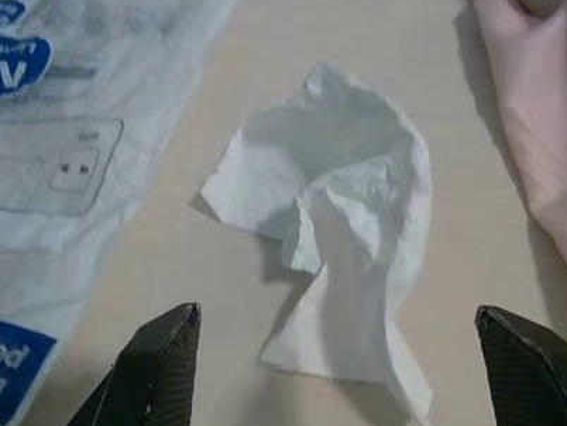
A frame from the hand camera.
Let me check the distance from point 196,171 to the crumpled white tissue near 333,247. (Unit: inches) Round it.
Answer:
3 in
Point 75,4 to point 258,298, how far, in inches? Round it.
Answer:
8 in
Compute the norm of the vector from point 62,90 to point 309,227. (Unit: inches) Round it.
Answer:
6 in
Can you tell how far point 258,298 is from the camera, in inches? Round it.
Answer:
9 in
